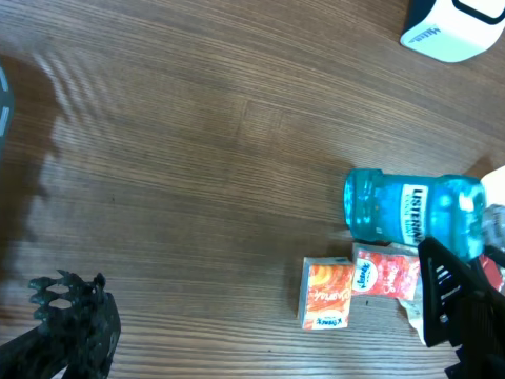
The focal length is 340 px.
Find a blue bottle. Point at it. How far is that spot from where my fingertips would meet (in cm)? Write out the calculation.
Where the fingertips would meet: at (288, 311), depth: about 9.5 cm
Blue bottle: at (404, 208), depth: about 29.4 cm
Forward = object depth - fingertip depth = 29.4 - 9.5 = 19.9 cm
Right of the fingertips: about 9.8 cm
Down from the fingertips: about -1.8 cm
Total distance = sqrt(forward^2 + right^2 + down^2) = sqrt(19.9^2 + 9.8^2 + (-1.8)^2) = 22.3 cm
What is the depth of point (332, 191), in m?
0.37
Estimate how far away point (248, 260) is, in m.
0.35
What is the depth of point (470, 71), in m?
0.41
